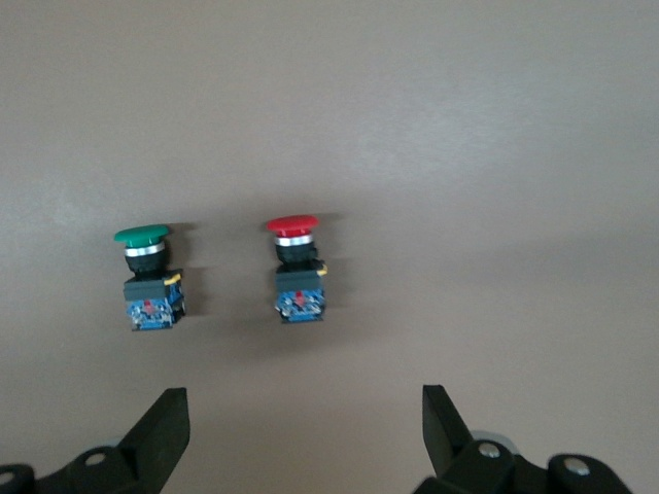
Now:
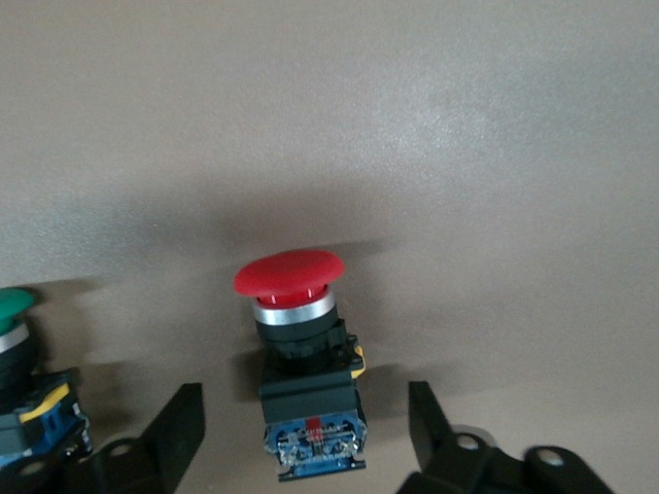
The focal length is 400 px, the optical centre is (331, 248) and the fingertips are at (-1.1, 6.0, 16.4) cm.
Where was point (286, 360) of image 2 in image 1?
[287, 263]
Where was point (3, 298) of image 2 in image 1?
[154, 229]
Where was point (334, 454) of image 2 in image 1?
[307, 311]
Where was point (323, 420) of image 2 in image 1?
[303, 293]
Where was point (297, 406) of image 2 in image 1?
[291, 285]
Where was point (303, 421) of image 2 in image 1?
[294, 293]
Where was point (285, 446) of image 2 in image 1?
[285, 305]
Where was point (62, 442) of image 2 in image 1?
[174, 303]
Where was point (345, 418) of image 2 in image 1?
[314, 293]
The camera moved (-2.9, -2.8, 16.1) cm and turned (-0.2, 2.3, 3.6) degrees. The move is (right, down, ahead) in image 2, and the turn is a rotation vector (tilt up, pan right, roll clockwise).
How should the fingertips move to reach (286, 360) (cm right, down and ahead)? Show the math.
Same point in image 1: (287, 263)
Lens distortion: small
Without the rotation = (287, 263) rotated by (0.2, -2.3, -3.6) degrees = (272, 265)
Parallax in y = 265 - 360 = -95 px
Pixels from centre = 265 - 248 = 17 px
Depth = (focal length * move down - pixels from centre * move ahead) / parallax = (400 * (-2.8) - 17 * 16.1) / (-95) = (-1120 - 273.7) / (-95) = -1393.7 / (-95) = 14.7 cm
Right of the camera = (x - centre x) * depth / focal length = (286 - 331) * 14.7 / 400 = -1.7 cm
Down from the camera = (y - centre y) * depth / focal length = (360 - 248) * 14.7 / 400 = 4.1 cm
From the fingertips = (right, down, depth) - fingertips = (-1.7, 4.1, 14.7) - (-1.1, 6.0, 16.4) = (-0.6, -1.9, -1.7) cm
Would closing now pinch that exact spot? no
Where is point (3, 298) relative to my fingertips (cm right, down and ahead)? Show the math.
Same point in image 1: (154, 229)
Lens distortion: small
Without the rotation = (154, 229) rotated by (0.2, -2.3, -3.6) degrees = (134, 239)
Parallax in x = 134 - 3 = 131 px
Pixels from centre = 134 - 331 = -197 px
Depth = (focal length * move right - pixels from centre * move ahead) / parallax = (400 * (-2.9) - (-197) * 16.1) / 131 = (-1160 - (-3171.7)) / 131 = 2011.7 / 131 = 15.4 cm
Right of the camera: about -12.8 cm
Down from the camera: about 2.0 cm
From the fingertips = (right, down, depth) - fingertips = (-12.8, 2.0, 15.4) - (-1.1, 6.0, 16.4) = (-11.7, -4.0, -1.0) cm
Would closing now pinch that exact spot? no
